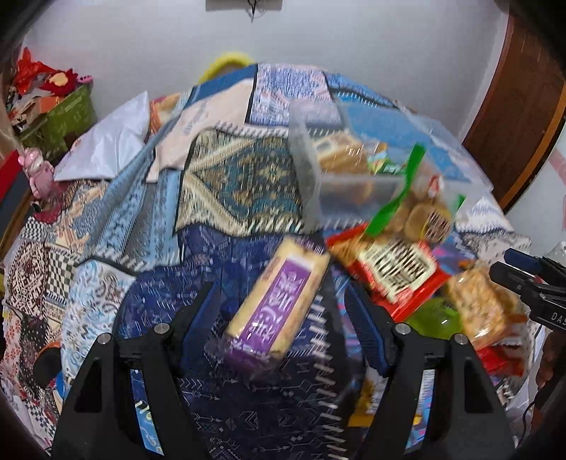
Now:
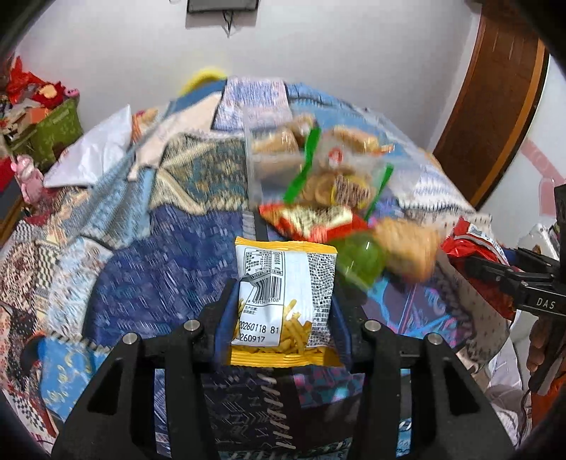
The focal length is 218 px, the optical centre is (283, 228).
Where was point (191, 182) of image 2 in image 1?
[228, 191]
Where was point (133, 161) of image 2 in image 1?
[153, 159]
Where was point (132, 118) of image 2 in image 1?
[149, 104]
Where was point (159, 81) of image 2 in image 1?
[178, 66]
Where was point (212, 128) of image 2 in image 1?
[247, 122]
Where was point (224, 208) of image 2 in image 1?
[272, 230]
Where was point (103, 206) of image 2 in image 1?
[118, 218]
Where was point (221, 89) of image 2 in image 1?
[253, 75]
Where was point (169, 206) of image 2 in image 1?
[203, 226]
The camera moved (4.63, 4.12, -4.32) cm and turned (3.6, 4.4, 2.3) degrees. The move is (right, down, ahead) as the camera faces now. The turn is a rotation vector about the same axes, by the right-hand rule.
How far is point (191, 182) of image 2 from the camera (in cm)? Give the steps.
Match in image 1: (228, 191)
Lens distortion: too large to triangulate
Estimated depth ≈ 29.5 cm
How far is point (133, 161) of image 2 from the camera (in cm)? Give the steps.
Match in image 1: (153, 159)
Lens distortion: too large to triangulate
Estimated depth ≈ 33.1 cm
